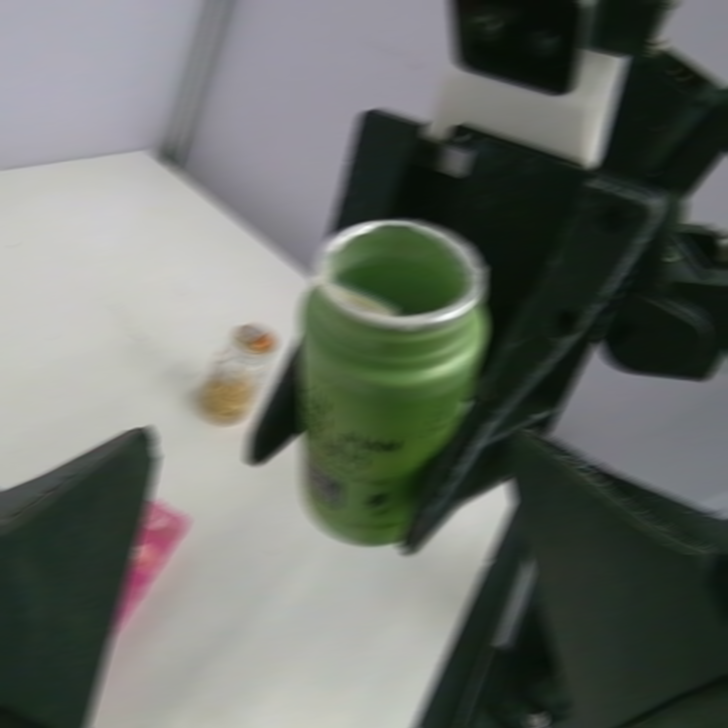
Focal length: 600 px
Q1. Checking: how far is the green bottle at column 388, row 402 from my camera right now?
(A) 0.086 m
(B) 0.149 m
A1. B

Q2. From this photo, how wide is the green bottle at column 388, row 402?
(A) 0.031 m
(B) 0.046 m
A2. B

